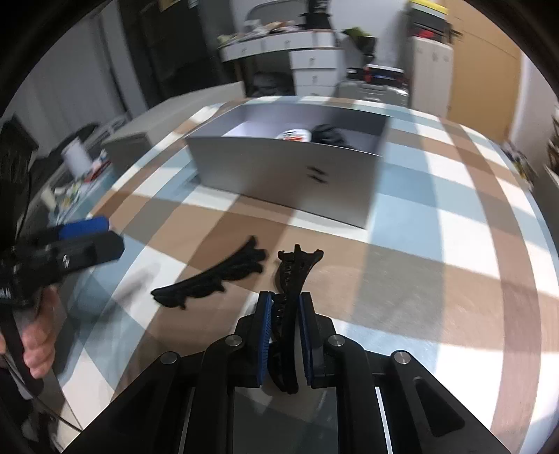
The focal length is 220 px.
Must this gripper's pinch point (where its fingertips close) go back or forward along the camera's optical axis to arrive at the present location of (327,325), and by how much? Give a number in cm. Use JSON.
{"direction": "back", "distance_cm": 3.9}

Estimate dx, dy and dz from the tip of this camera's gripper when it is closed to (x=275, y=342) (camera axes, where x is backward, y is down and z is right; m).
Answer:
(0.018, 0.019, -0.007)

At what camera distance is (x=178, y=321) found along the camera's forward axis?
130 millimetres

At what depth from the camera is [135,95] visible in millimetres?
1809

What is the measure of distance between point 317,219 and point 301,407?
13.7cm

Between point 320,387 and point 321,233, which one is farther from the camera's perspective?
point 321,233

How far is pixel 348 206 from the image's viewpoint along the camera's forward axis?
156 millimetres

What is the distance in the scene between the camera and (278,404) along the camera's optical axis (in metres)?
0.093

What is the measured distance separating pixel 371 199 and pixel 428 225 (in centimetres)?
6.4

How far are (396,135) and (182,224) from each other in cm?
31.1

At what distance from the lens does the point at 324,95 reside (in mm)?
1353

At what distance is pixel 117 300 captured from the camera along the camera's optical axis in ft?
0.474

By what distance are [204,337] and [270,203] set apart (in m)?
0.127

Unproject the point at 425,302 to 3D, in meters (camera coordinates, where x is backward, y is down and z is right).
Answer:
(-0.116, 0.039, 0.092)

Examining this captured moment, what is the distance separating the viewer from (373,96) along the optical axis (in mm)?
1022

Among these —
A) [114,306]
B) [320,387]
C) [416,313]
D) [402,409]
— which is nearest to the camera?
[402,409]

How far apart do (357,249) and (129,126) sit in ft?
2.384

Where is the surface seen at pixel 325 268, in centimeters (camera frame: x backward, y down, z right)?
(-14.4, 1.8, 2.7)

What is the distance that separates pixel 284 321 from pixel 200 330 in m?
0.057

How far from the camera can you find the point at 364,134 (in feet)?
0.628

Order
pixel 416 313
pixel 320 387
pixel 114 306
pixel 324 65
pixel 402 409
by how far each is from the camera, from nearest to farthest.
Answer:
pixel 402 409, pixel 320 387, pixel 416 313, pixel 114 306, pixel 324 65

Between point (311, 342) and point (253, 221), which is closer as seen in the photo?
point (311, 342)

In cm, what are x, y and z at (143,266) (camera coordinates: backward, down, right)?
(-16.5, 2.2, -12.9)

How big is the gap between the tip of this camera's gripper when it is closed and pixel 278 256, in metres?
0.035

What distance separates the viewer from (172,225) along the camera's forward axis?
0.195 metres

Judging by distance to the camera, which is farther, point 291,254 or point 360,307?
point 291,254

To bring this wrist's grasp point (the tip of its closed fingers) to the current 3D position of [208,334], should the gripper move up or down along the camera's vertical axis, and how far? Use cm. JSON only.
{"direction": "down", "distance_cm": 2.3}
